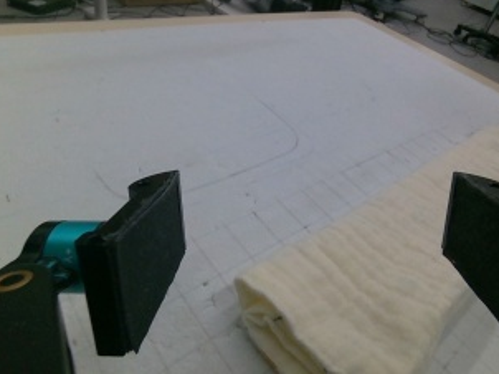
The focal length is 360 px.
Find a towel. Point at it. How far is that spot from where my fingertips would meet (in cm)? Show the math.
Where the fingertips would meet: pixel (310, 199), depth ≈ 11.4 cm
Towel: pixel (351, 300), depth ≈ 15.3 cm
Forward = object depth - fingertip depth = 15.3 - 11.4 = 3.9 cm
Right of the fingertips ≈ 2.1 cm
Down from the fingertips ≈ 4.6 cm
Total distance = √(forward² + right² + down²) = √(3.9² + 2.1² + 4.6²) = 6.4 cm
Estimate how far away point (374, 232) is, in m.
0.18
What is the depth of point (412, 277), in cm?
17.0
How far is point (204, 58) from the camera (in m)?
0.35
